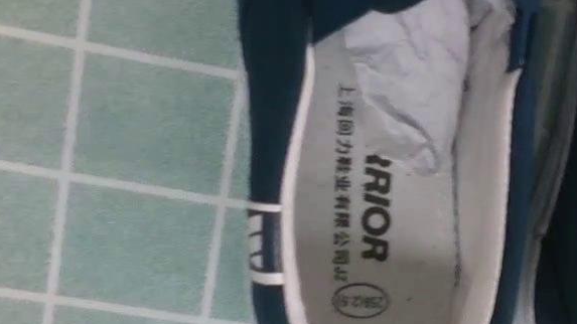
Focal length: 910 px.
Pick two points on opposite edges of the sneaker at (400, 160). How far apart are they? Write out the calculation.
Actual size ~ 7.4 cm
Endpoints: (251, 160), (533, 160)
Size in pixels = 533 - 251 = 282 px
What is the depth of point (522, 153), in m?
0.238
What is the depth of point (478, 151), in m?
0.254
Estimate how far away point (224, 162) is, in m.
0.287
